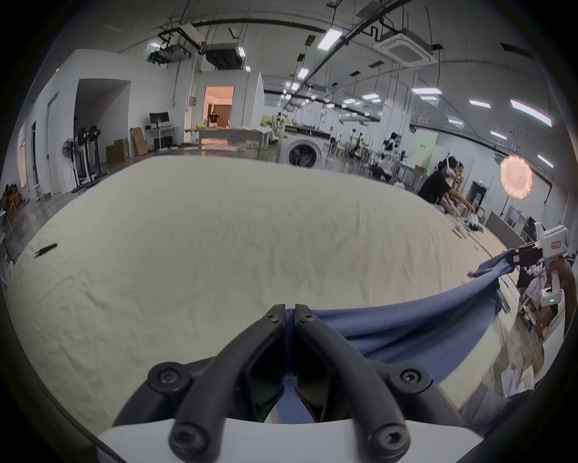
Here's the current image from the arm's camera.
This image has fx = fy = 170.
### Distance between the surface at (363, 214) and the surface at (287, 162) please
5.5 ft

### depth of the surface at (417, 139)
13.2 ft

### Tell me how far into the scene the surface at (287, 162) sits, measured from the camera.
6.5 ft

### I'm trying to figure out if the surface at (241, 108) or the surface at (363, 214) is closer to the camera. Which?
the surface at (363, 214)

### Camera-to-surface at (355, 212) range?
1.7 ft

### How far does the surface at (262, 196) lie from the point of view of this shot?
1.6 ft

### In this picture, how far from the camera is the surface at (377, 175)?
14.5 ft

